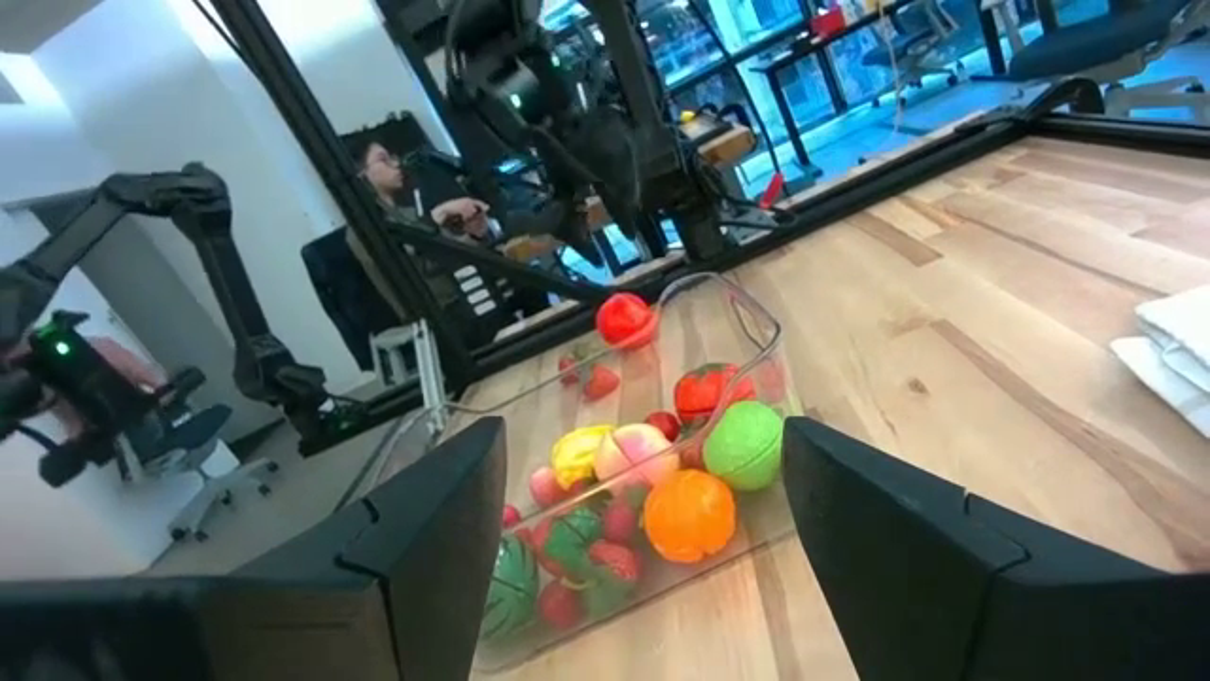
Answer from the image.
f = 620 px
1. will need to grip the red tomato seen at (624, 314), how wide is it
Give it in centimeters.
Approximately 6.4 centimeters.
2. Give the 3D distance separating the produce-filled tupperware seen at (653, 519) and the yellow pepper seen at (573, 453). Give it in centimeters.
About 8.4 centimeters apart.
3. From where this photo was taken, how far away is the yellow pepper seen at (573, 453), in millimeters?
It's about 377 millimeters away.
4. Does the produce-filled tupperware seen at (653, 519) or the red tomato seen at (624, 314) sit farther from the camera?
Probably the red tomato.
